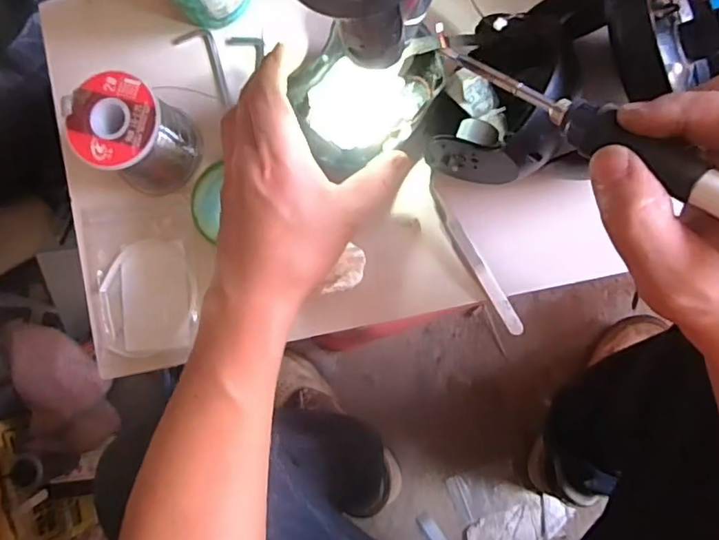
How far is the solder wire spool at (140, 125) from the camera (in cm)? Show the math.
Opposite edges: (72, 91), (190, 179)
Real span parallel to the image plane ~ 10.1 cm
Apparent span = sqrt((190 - 72)**2 + (179 - 91)**2) = 147 px
Focal length ~ 550 px
Distance = focal length * real span / apparent span = 550 * 10.1 / 147 = 37.8 cm
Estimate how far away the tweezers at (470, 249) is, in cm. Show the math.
Opposite edges: (429, 181), (520, 335)
Real span parallel to the image plane ~ 12.2 cm
Apparent span = sqrt((520 - 429)**2 + (335 - 181)**2) = 179 px
Distance = focal length * real span / apparent span = 550 * 12.2 / 179 = 37.5 cm
